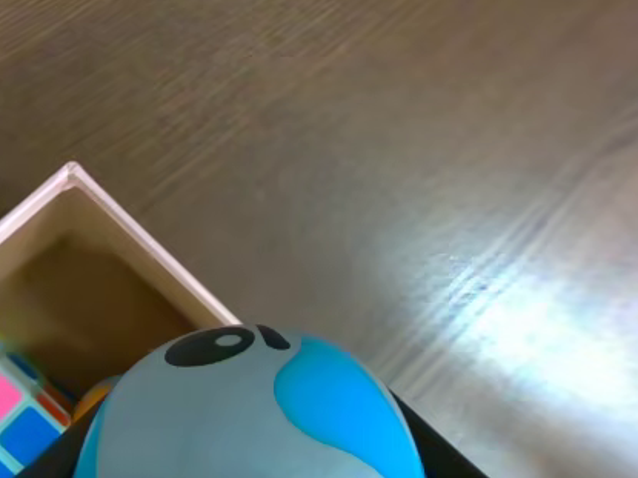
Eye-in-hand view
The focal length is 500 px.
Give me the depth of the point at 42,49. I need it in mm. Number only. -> 226
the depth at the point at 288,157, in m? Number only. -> 0.275
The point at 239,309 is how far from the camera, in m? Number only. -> 0.255
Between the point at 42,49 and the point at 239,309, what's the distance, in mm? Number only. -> 161
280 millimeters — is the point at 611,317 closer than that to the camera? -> No
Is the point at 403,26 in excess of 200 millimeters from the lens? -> Yes
